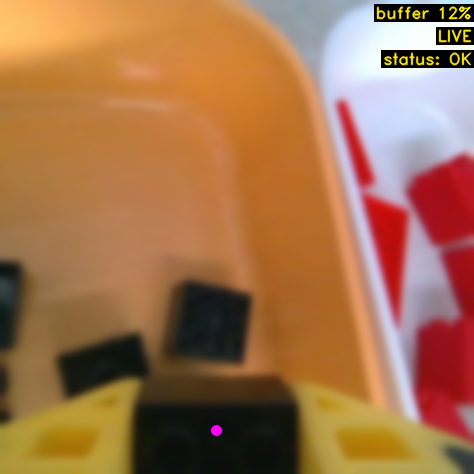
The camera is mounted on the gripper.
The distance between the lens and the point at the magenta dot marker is 3.0 inches.
